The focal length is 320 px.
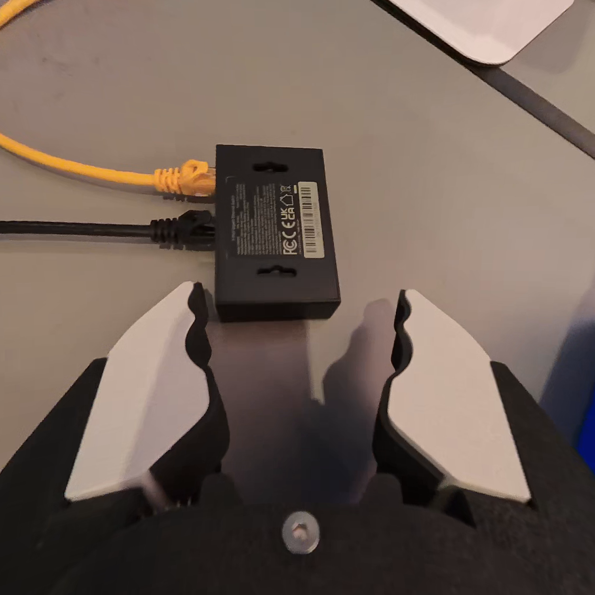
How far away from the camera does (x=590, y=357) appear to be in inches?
6.56

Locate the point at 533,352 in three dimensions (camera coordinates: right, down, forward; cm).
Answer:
(12.4, 3.0, 16.4)

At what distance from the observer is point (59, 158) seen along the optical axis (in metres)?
0.16

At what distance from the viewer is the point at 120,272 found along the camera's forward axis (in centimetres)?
15.4

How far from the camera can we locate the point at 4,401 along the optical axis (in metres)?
0.13

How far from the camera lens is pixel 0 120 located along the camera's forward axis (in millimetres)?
175

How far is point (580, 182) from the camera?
213 millimetres

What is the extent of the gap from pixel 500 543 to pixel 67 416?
0.283 ft

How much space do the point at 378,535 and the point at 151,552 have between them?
33mm

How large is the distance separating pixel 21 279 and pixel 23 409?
0.06 metres

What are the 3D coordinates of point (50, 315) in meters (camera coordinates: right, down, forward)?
(-0.109, 0.009, 0.143)

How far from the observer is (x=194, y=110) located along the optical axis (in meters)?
0.19

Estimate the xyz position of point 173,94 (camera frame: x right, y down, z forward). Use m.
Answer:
(-0.073, -0.119, 0.196)

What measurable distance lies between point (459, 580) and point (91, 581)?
5.0 centimetres

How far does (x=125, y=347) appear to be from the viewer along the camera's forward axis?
90 millimetres

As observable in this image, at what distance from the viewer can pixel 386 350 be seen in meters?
0.16

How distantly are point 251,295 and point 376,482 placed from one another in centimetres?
9.0
